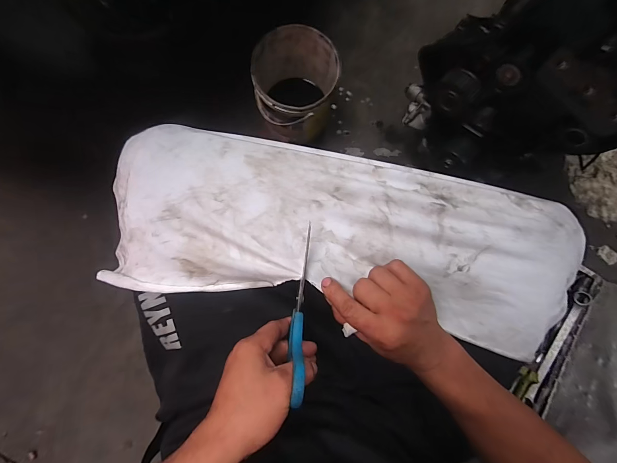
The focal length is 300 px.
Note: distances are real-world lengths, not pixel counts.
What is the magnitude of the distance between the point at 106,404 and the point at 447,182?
0.870 meters

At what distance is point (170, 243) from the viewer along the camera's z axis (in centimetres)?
34.7

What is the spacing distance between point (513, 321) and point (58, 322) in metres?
0.899

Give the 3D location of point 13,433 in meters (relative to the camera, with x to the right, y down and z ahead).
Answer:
(-0.669, 0.459, 0.687)

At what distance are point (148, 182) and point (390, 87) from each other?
68.5 centimetres

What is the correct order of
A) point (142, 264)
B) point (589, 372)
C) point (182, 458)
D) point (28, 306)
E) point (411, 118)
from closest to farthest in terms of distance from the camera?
point (182, 458)
point (142, 264)
point (411, 118)
point (589, 372)
point (28, 306)

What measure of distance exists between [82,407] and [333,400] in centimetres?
68.4

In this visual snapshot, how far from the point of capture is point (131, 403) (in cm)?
72.5

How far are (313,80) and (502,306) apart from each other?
2.055 feet

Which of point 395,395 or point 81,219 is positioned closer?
point 395,395

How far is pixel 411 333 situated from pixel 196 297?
0.243 meters

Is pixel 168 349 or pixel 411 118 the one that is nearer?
pixel 168 349

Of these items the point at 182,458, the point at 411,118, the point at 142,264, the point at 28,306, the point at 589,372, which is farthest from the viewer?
the point at 28,306

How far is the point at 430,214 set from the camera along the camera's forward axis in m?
0.372

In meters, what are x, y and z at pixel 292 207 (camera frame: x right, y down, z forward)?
(-0.020, -0.028, 0.361)

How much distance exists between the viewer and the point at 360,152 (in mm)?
788

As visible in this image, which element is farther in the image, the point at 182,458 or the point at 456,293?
the point at 456,293

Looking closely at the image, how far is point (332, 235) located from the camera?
36.5 cm

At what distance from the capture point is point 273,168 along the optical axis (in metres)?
0.368

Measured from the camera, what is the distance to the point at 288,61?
68.7 centimetres

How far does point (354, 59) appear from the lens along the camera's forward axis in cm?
79.6

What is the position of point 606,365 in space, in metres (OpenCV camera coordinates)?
(0.641, 0.289, 0.651)

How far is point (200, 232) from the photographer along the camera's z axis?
0.350 meters
